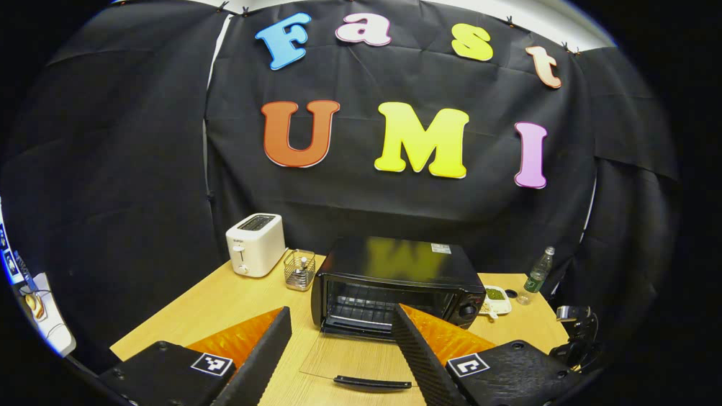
Input: So how much further back is pixel (495, 304) than the open oven near (392, 283), then? Report lengths in inches.
Output: about 4.7 in
Input: depth check: pixel (399, 232) vs pixel (354, 325), which is farther
Output: pixel (399, 232)
Input: Identify whichever of pixel (512, 299) and pixel (504, 200) lies farther from the camera.
Output: pixel (504, 200)
Input: What distance separates pixel (243, 198) from the camera? Report lengths in inches.
Output: about 33.4 in
Input: Quick sanity check: pixel (377, 93) more than 57 in out from the camera? (Y/N)
Output: N
